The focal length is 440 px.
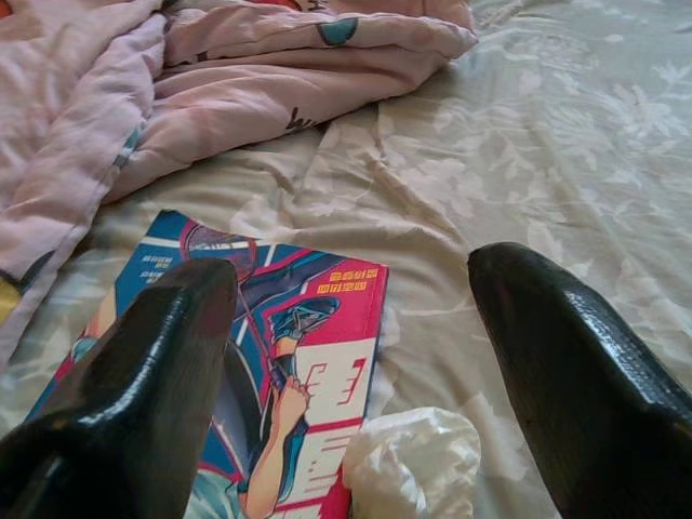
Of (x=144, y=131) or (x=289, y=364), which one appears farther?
(x=144, y=131)

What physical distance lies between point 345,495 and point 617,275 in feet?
0.768

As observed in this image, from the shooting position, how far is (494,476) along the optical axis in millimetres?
210

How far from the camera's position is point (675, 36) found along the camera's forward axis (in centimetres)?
55.3

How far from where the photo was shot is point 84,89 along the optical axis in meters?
0.284

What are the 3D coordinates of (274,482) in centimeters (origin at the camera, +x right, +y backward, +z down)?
(-3.0, -18.9, 9.8)

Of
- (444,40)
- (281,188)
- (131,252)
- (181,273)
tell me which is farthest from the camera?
(444,40)

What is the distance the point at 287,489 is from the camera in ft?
0.614

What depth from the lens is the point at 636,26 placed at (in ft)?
1.851

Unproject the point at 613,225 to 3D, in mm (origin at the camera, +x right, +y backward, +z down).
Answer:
(205, -327, -24)

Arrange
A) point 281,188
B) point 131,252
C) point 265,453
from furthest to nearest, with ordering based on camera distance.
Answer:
point 281,188, point 131,252, point 265,453

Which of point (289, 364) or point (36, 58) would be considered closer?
point (289, 364)

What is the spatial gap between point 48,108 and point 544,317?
1.063 feet

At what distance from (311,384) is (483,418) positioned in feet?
0.302

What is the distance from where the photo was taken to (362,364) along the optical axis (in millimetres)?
227

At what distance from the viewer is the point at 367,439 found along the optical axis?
186 millimetres

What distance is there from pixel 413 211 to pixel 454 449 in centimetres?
17.6

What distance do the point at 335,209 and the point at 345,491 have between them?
0.185 metres

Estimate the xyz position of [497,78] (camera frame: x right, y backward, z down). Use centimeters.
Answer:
(16.2, -45.5, -18.8)

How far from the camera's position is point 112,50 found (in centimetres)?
30.8

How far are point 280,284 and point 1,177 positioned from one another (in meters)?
0.175

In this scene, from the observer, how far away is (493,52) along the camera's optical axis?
0.490m

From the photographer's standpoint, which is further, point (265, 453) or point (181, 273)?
point (265, 453)
